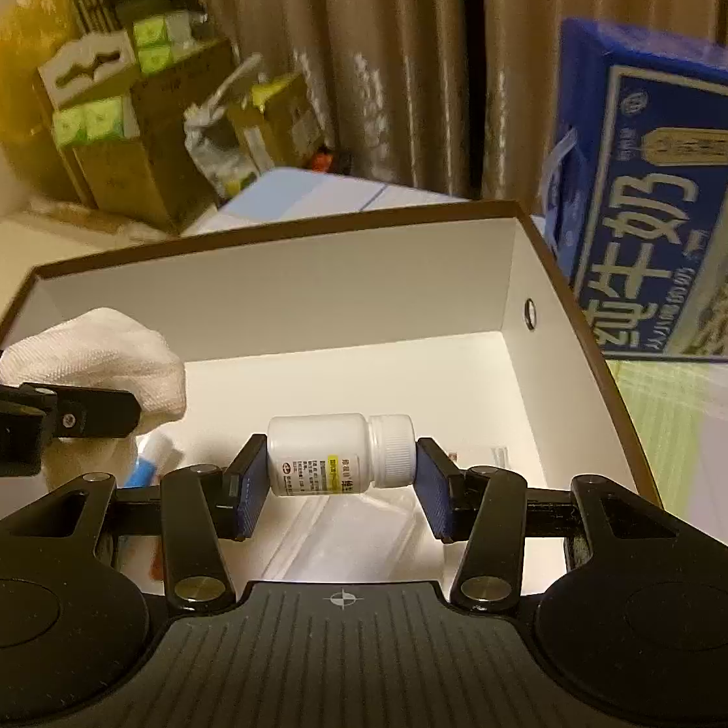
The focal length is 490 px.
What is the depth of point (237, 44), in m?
1.527
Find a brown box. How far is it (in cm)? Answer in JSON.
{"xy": [276, 122], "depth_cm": 94.8}
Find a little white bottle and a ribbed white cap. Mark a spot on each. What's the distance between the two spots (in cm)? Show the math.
Little white bottle: at (316, 455), depth: about 13.3 cm
Ribbed white cap: at (392, 434), depth: about 13.7 cm
Difference across the image: about 2.2 cm
Depth difference = 13.7 - 13.3 = 0.4 cm
Straight-line distance = sqrt(difference across the image^2 + depth difference^2) = sqrt(2.2^2 + 0.4^2) = 2.2 cm
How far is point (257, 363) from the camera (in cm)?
37.3
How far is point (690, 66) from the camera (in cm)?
17.3
